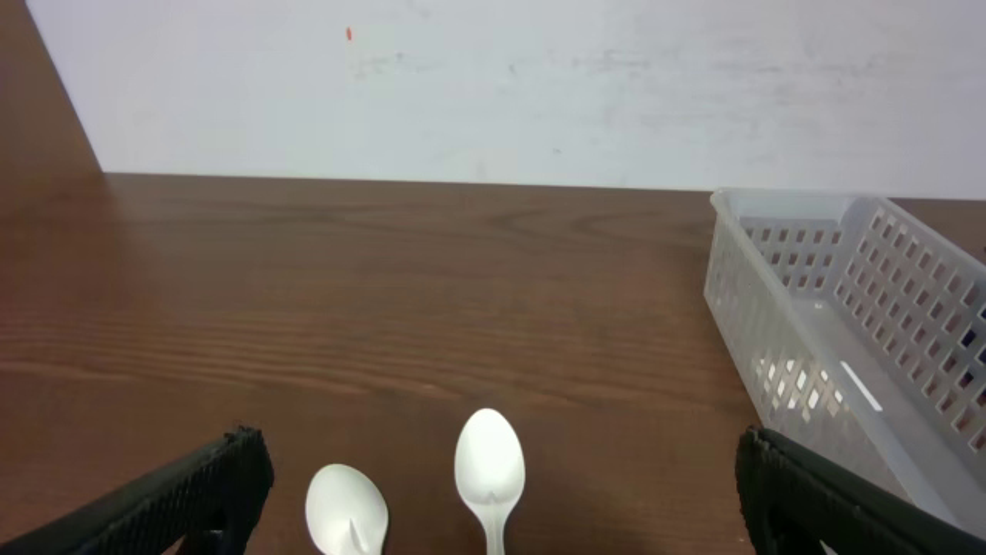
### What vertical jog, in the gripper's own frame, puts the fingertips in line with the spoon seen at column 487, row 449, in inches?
5.1 inches down

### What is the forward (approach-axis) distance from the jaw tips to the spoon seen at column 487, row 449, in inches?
5.2 inches

